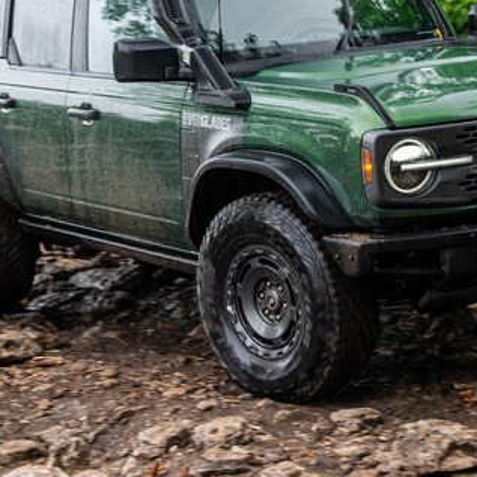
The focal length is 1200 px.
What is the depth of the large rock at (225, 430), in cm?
473.0
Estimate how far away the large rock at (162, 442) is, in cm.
477.7
